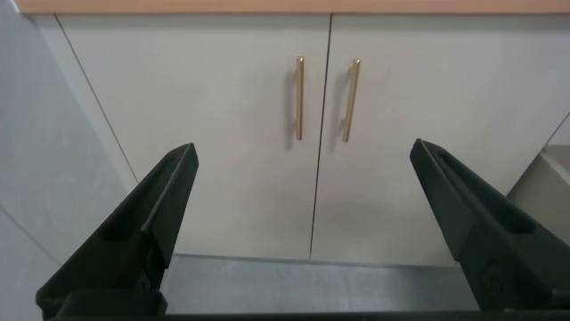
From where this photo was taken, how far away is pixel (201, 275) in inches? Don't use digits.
thirty-two inches
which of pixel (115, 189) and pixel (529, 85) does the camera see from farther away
pixel (115, 189)
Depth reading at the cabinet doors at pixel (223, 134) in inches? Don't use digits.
nineteen inches
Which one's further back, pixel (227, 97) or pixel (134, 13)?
pixel (227, 97)
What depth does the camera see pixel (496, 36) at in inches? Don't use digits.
fourteen inches
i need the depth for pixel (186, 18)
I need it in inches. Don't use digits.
fifteen inches
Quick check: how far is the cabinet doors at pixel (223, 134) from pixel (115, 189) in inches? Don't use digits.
eleven inches
